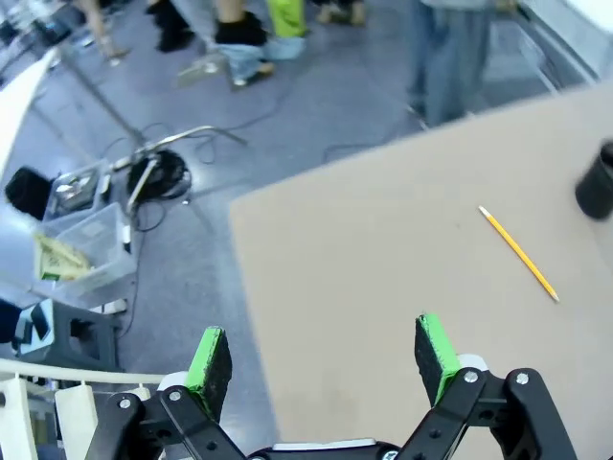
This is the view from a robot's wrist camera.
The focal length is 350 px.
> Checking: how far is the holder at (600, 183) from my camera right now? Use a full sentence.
The z-distance from the camera to the holder at (600, 183) is 1.2 feet.
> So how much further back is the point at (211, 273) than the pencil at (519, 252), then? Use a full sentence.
Taking the pencil at (519, 252) as the reference, the point at (211, 273) is farther away by 3.7 feet.
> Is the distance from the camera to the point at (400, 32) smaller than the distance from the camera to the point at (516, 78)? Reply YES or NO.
NO
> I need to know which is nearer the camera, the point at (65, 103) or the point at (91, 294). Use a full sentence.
Between the point at (65, 103) and the point at (91, 294), the one that comes first in depth is the point at (91, 294).
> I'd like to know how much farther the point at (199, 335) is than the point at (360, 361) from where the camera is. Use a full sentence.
The point at (199, 335) is more remote from the camera than the point at (360, 361) by 3.3 feet.
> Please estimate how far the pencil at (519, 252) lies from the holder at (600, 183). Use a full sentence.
The actual distance between the pencil at (519, 252) and the holder at (600, 183) is close to 0.5 feet.
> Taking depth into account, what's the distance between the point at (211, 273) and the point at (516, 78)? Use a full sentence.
Taking depth into account, the point at (211, 273) and the point at (516, 78) are 6.5 feet apart.
